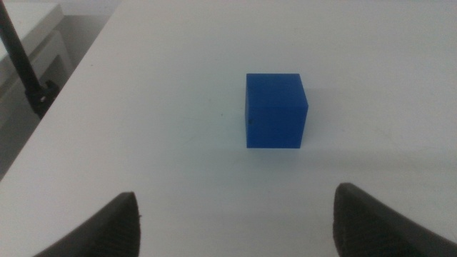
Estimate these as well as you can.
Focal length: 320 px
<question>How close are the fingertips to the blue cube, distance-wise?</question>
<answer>15.1 cm</answer>
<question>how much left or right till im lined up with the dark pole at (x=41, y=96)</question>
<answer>26.2 cm left</answer>
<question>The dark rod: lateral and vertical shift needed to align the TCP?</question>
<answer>27.5 cm left and 2.6 cm up</answer>
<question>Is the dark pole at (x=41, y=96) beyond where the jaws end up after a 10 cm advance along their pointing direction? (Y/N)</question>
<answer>Y</answer>
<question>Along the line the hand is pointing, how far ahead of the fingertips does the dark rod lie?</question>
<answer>32.1 cm</answer>
